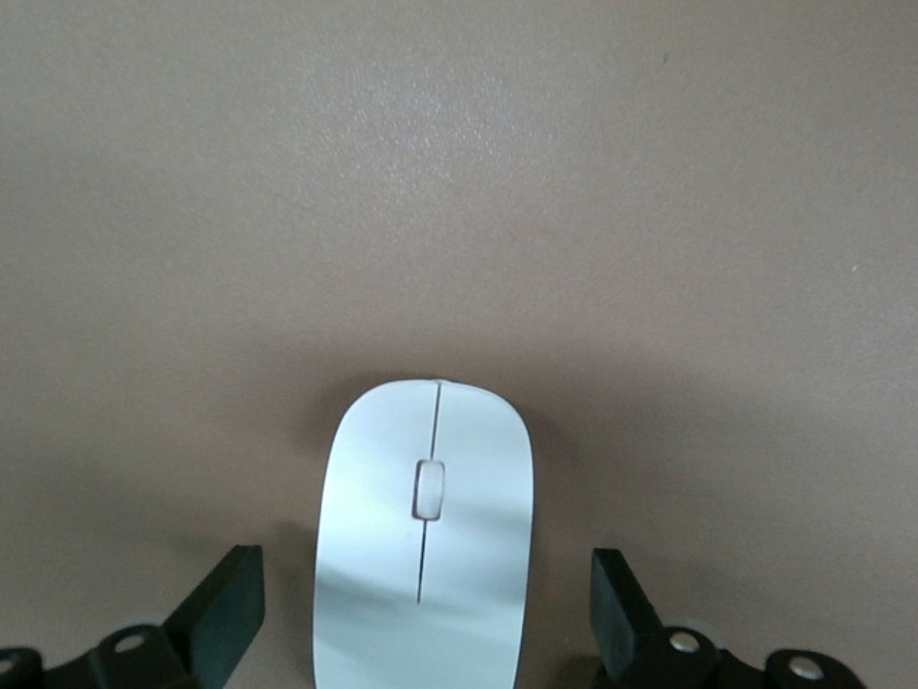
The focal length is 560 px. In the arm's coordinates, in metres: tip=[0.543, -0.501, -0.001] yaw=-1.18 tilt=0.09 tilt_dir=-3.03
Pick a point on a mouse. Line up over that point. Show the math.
Mouse: at (426, 538)
Going straight down, the gripper lands at: (428, 561)
Error right in the picture ~ 0.001 m
Error up in the picture ~ 0.014 m
Picture right, in the arm's axes = (cos(yaw), sin(yaw)) = (cos(-1.18), sin(-1.18)) = (0.381, -0.925)
Picture up, in the arm's axes = (-sin(yaw), cos(yaw)) = (0.925, 0.381)
Move = error right * picture right + error up * picture up = 0.001 * (0.381, -0.925) + 0.014 * (0.925, 0.381) = (0.013, 0.004) m
Goal = tip + move = (0.543, -0.501) + (0.013, 0.004) = (0.556, -0.497) m
Distance to move = sqrt(0.013**2 + 0.004**2) = 0.014 m
Lined up already (within 0.02 m)? 0.014 < 0.02, so yes
